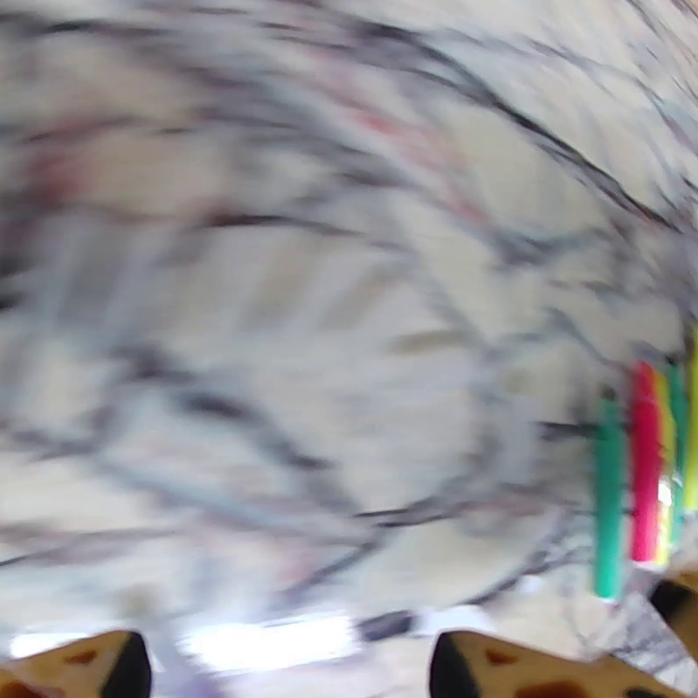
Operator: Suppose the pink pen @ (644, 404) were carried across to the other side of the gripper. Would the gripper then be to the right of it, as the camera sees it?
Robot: yes
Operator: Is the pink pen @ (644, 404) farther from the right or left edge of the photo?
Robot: left
